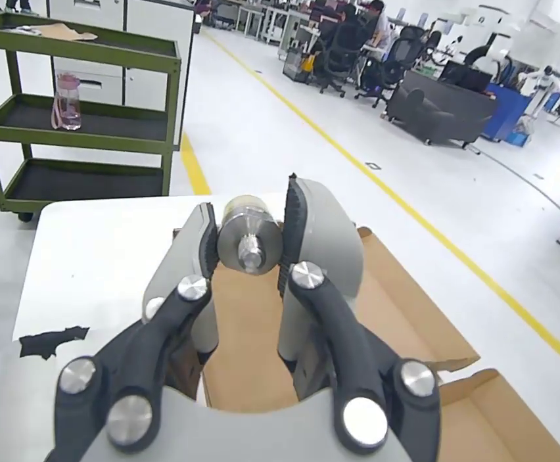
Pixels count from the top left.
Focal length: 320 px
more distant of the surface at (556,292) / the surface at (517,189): the surface at (517,189)
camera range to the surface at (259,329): 1.6 feet
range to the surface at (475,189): 8.1 feet
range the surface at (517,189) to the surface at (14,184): 11.4 feet
